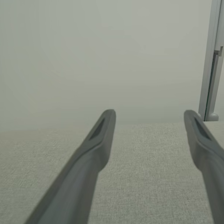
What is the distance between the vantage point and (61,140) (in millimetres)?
397

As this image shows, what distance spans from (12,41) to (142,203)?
2.186ft

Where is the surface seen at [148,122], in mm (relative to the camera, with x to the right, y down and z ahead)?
(147, 45, 731)

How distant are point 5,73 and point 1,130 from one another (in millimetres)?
254

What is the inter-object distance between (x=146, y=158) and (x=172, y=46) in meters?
0.44

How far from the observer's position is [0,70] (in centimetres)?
72.0

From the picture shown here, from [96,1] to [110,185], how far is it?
0.54 m

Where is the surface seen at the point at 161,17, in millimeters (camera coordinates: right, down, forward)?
(153, -304, 546)

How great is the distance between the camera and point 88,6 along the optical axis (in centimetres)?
57.2

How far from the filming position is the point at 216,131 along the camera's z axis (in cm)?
34.5

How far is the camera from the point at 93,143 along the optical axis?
8.2 cm

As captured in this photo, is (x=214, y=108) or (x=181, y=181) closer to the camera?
(x=181, y=181)

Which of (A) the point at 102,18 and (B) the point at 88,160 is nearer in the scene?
(B) the point at 88,160

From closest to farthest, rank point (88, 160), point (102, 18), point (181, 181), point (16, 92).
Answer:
point (88, 160), point (181, 181), point (102, 18), point (16, 92)

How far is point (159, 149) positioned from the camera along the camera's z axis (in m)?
0.32

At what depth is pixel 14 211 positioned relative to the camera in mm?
254

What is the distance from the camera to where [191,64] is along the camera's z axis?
1.958ft

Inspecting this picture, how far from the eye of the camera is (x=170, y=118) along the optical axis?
0.70m

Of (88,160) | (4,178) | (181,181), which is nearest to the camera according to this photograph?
(88,160)

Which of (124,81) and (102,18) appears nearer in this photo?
(102,18)

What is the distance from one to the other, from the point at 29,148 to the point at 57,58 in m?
0.38

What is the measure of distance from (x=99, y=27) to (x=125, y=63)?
140 mm

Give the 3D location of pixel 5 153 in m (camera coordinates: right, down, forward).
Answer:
(-0.191, 0.076, 0.383)
